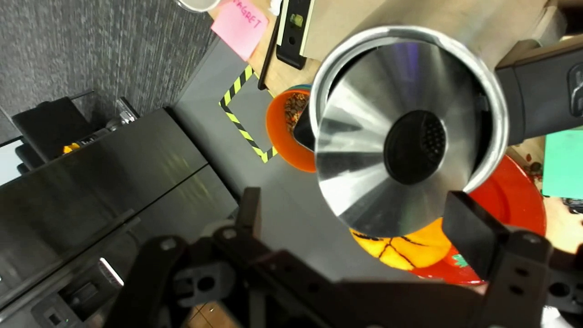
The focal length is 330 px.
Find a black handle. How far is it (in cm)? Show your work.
Location: (539, 74)
Edge pixels: (538, 48), (553, 132)
Apparent size = √((553 - 538)² + (132 - 48)²) = 85 px
True size ≈ 4.3 cm
Distance from the camera = focal length × true size / apparent size = 330 × 4.3 / 85 = 16.7 cm
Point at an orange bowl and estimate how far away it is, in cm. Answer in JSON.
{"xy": [296, 155], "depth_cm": 49.7}
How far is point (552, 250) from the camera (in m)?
0.11
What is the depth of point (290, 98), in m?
0.46
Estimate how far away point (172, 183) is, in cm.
239.6
